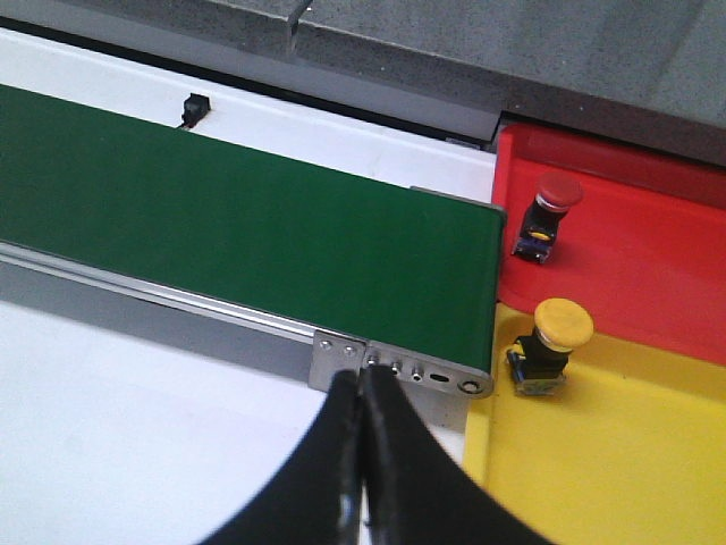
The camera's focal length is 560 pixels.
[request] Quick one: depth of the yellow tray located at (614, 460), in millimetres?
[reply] Maybe 382 millimetres.
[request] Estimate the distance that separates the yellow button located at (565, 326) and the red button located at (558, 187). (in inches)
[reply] 5.5 inches or so.
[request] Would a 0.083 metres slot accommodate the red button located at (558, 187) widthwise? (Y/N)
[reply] Y
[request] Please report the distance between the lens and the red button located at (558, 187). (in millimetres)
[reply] That's 451 millimetres.
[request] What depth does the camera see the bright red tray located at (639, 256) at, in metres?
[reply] Roughly 0.519 metres.
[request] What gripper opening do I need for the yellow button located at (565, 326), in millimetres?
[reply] My estimate is 36 millimetres.
